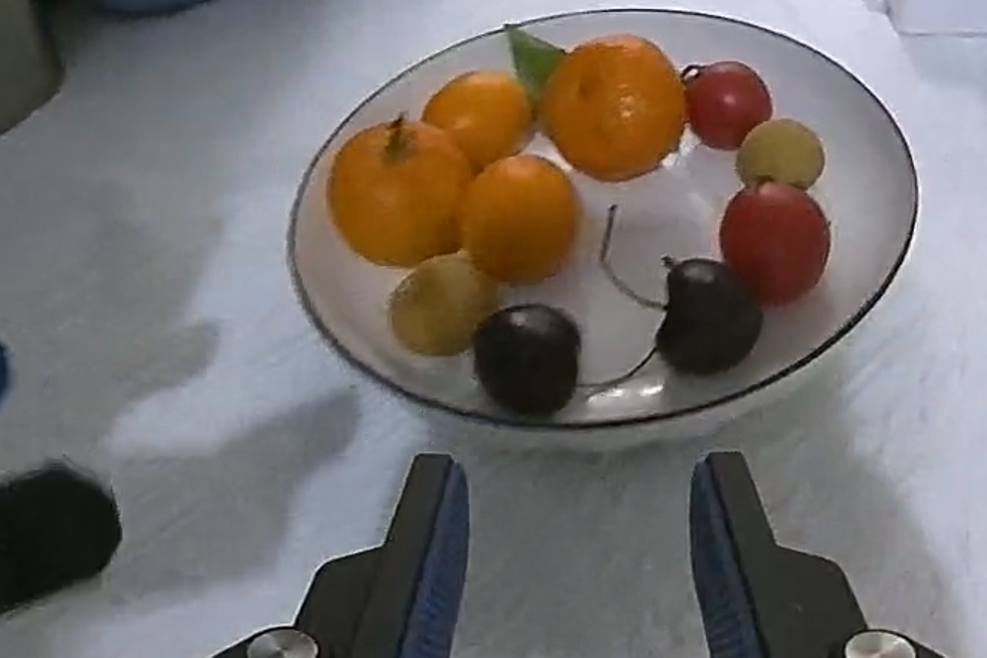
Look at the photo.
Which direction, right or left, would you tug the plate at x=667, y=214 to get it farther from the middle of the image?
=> Right.
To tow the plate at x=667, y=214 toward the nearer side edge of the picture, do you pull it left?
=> No.
